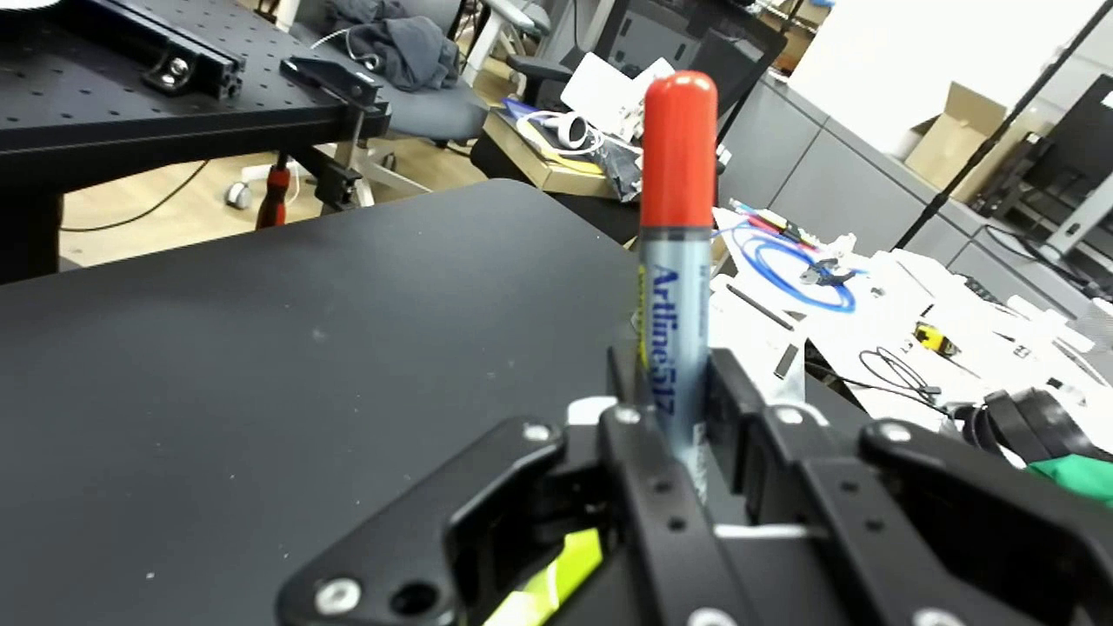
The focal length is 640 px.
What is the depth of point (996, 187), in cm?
214.8
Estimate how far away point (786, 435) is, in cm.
12.1
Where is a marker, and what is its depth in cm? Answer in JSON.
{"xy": [679, 156], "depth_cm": 14.9}
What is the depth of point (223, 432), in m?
0.353
